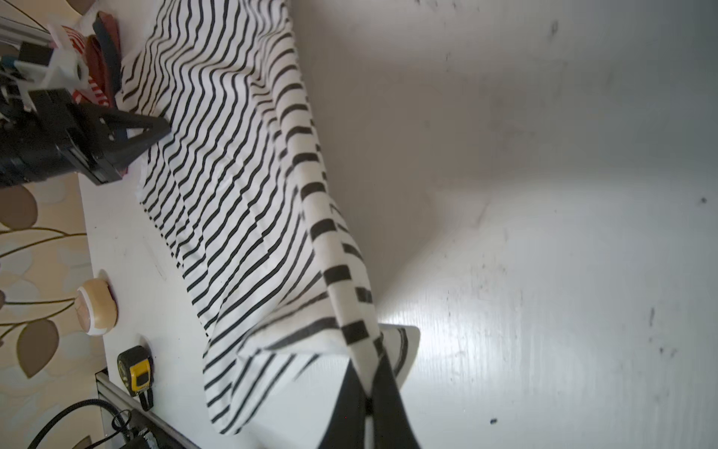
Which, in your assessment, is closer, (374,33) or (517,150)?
(517,150)

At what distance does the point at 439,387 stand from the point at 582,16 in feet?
0.795

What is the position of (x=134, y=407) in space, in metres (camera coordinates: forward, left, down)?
(0.520, 0.472, 0.360)

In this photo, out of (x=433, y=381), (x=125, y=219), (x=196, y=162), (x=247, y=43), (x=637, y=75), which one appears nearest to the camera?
(x=637, y=75)

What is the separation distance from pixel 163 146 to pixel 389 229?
13.40 inches

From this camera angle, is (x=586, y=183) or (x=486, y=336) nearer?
(x=586, y=183)

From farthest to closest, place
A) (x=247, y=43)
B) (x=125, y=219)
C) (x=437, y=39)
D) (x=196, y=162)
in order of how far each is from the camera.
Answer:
(x=125, y=219) > (x=196, y=162) > (x=247, y=43) > (x=437, y=39)

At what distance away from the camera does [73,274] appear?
0.610m

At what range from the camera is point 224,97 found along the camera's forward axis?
262 millimetres

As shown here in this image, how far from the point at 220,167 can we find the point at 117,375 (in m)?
0.629

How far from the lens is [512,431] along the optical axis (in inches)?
6.96

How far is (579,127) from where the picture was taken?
14.3 cm

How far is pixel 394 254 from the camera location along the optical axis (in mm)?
204

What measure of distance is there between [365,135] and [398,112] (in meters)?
0.031

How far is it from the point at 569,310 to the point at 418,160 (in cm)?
13.0

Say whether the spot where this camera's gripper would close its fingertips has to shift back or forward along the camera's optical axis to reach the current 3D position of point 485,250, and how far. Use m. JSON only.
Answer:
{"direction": "forward", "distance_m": 0.077}

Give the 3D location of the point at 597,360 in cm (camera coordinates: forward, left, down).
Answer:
(15.1, -14.1, 7.8)

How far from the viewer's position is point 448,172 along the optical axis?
178 mm

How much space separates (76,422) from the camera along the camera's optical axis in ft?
2.067

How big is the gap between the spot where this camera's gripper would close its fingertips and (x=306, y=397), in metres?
0.224

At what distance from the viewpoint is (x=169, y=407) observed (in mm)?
449

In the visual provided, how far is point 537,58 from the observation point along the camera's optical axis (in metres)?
0.148

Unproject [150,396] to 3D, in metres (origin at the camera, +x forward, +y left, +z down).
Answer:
(0.477, 0.402, 0.310)

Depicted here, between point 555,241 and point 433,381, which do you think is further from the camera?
point 433,381

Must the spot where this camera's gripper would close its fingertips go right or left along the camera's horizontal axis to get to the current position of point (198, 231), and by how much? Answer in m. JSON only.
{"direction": "left", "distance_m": 0.208}

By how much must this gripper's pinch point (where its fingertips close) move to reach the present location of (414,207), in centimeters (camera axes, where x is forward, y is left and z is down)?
(9.7, -3.9, -6.1)

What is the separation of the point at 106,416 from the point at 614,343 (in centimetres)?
101.1
